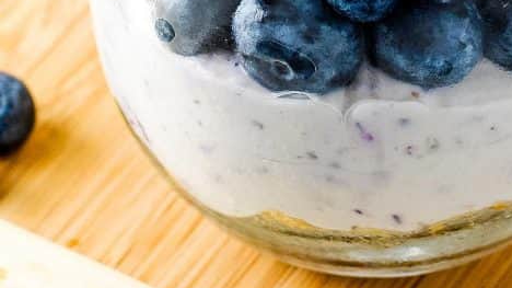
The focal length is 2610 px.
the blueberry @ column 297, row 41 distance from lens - 35.1 centimeters
